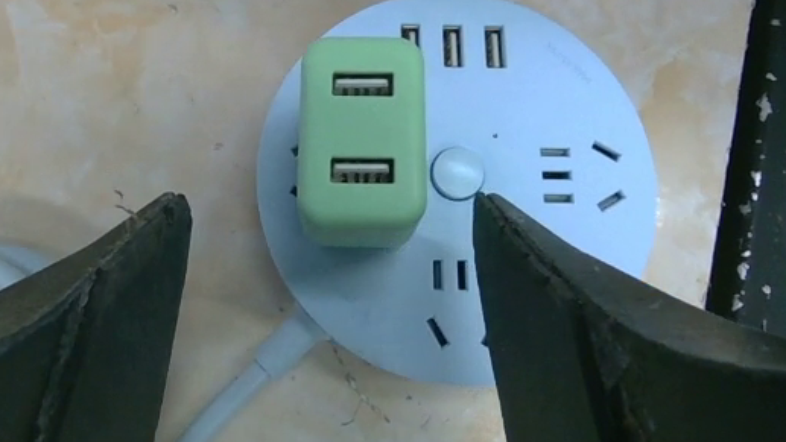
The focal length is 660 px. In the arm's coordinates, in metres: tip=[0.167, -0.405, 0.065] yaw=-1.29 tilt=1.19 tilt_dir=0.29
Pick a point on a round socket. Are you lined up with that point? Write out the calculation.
Round socket: pixel (450, 316)
Where the gripper would land if it went straight down: (329, 211)
Error right in the picture ≈ 0.030 m
Error up in the picture ≈ -0.022 m
Picture right, in the arm's axes = (cos(yaw), sin(yaw)) = (cos(-1.29), sin(-1.29)) = (0.277, -0.961)
Picture up, in the arm's axes = (-sin(yaw), cos(yaw)) = (0.961, 0.277)
Move = error right × picture right + error up × picture up = 0.030 × (0.277, -0.961) + (-0.022) × (0.961, 0.277) = (-0.013, -0.035) m
Target = tip + move = (0.167, -0.405) + (-0.013, -0.035) = (0.154, -0.440) m
Length of the move = √((-0.013)² + (-0.035)²) = 0.037 m
Lined up (within 0.02 m)? 0.037 ≥ 0.02, so no
